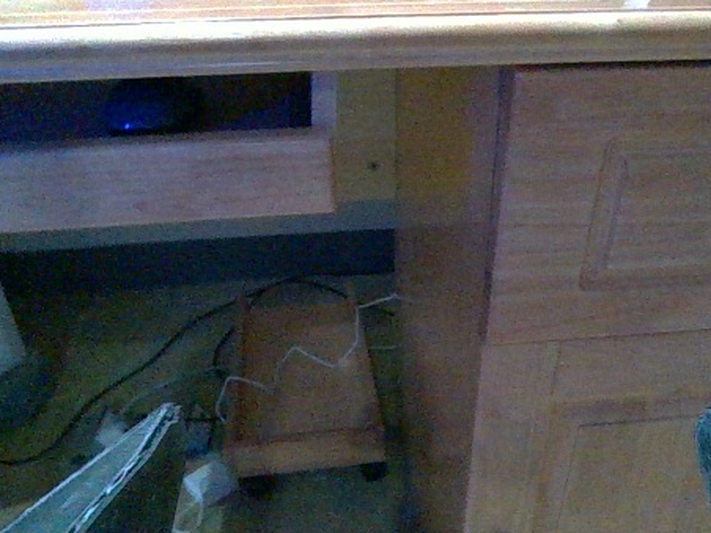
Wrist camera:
Query: distance camera pixel 257,390
(Unit: cm)
Result: About 111.9 cm
Query: How far is the wooden drawer block seen at 636,203 from where the picture was taken, in cm?
Result: About 40.4 cm
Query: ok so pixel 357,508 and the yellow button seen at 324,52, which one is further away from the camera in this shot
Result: I can't find the yellow button in this picture.
